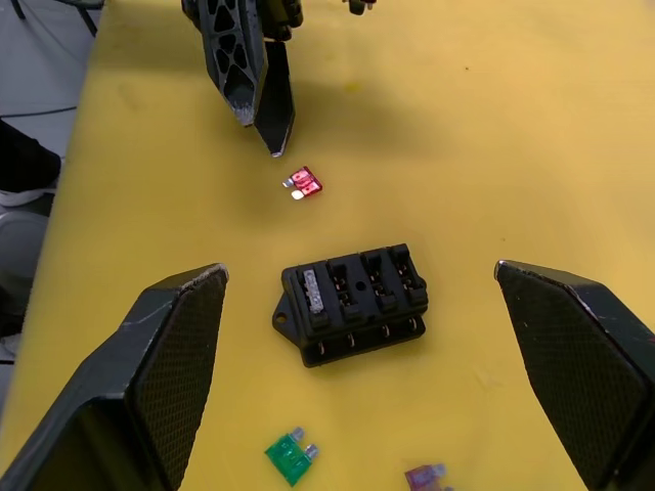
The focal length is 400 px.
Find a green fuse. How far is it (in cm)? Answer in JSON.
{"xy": [290, 456], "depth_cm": 16.9}
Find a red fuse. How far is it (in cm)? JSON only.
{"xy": [304, 184], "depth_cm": 24.0}
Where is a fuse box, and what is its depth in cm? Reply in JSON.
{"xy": [354, 304], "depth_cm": 18.2}
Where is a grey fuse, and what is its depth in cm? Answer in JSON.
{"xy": [316, 296], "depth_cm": 18.3}
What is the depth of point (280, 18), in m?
0.196
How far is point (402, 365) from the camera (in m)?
0.202
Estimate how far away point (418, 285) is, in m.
0.192
